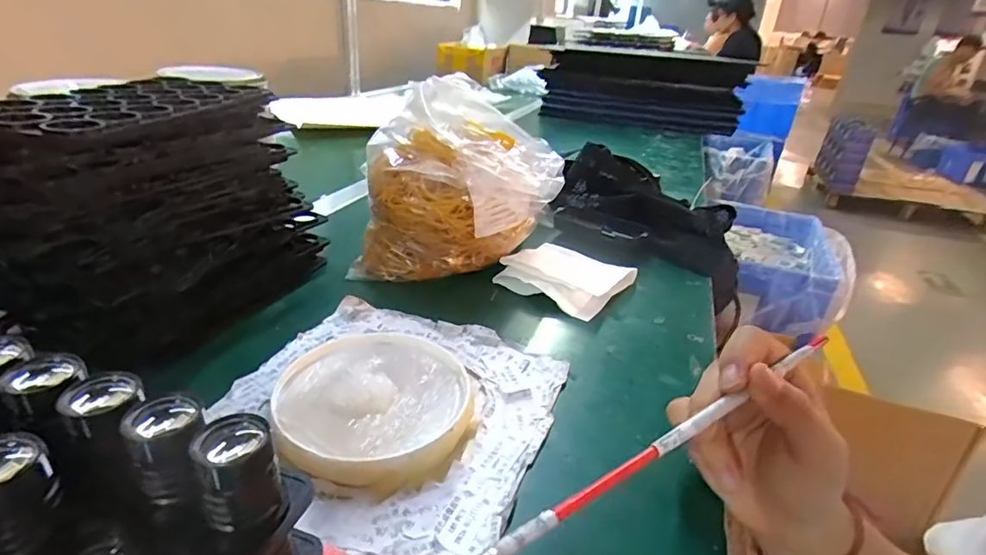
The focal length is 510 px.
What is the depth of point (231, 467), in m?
0.152
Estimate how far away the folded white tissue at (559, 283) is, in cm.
50.0
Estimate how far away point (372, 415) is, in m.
0.313
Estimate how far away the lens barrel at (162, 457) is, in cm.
17.0
